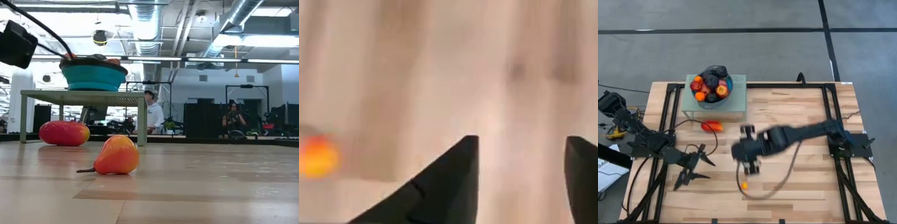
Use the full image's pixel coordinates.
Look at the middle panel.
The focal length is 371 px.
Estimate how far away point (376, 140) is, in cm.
32.3
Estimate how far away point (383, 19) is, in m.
0.342
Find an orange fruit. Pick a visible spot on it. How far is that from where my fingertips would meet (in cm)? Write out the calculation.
Where the fingertips would meet: at (525, 152), depth ≈ 10.9 cm
Orange fruit: at (314, 156), depth ≈ 30.2 cm
Ahead = object depth − fingertip depth = 30.2 − 10.9 = 19.3 cm
Right of the fingertips ≈ -15.4 cm
Down from the fingertips ≈ 3.6 cm
Distance = √(ahead² + right² + down²) = √(19.3² + (-15.4)² + 3.6²) = 25.0 cm
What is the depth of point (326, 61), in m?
0.324
